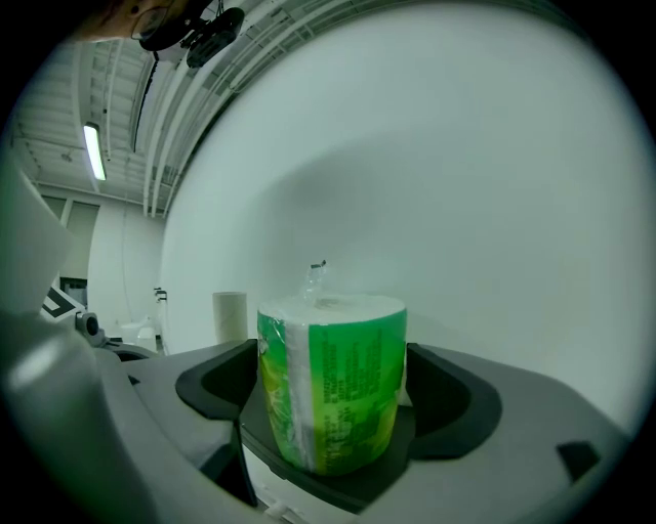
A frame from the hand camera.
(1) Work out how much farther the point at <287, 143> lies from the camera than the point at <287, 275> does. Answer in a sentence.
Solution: The distance from the camera to the point at <287, 143> minus the distance to the point at <287, 275> comes out to 35mm.
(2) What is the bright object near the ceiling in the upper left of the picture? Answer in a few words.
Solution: A lit ceiling light
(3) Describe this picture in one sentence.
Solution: A fisheye view from a gripper shows a plastic-wrapped roll with a green printed wrapper between its dark-padded jaws, in front of a plain white wall in a room with exposed white ceiling beams.
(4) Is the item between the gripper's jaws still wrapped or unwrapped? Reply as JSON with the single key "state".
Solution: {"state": "wrapped"}
